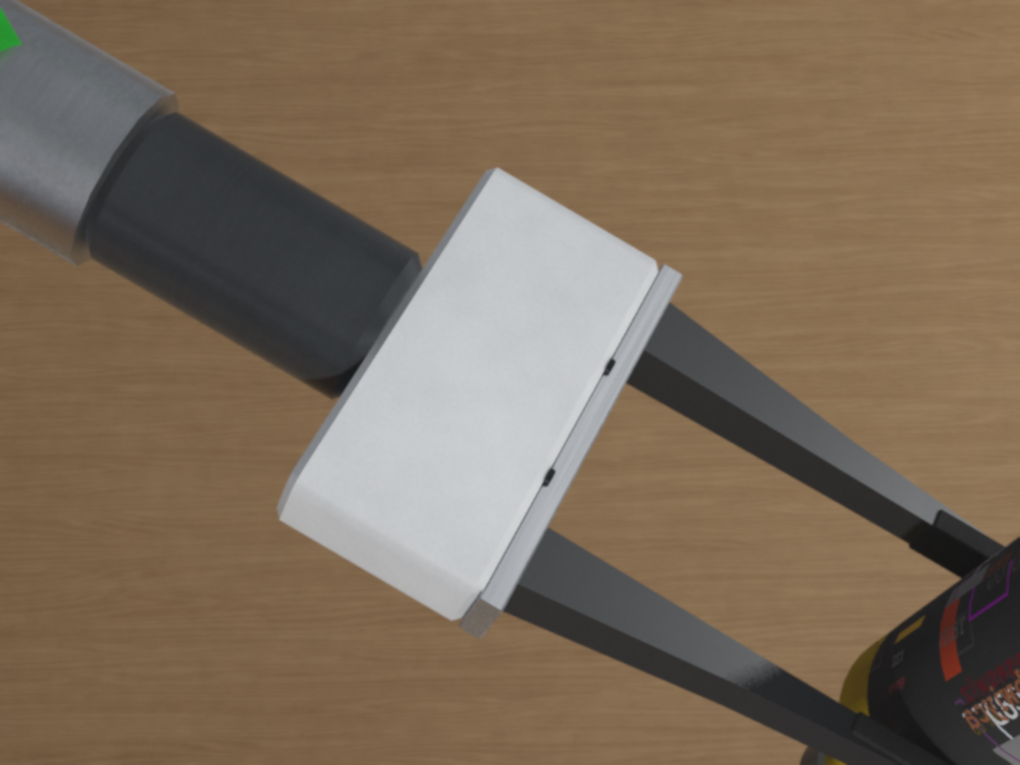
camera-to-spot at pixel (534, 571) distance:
41 cm
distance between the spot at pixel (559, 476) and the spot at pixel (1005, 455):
135 cm
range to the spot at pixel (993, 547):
44 cm
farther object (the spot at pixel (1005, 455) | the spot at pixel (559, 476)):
The spot at pixel (1005, 455)
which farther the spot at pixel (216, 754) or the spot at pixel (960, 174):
The spot at pixel (960, 174)
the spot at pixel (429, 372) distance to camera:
42 cm
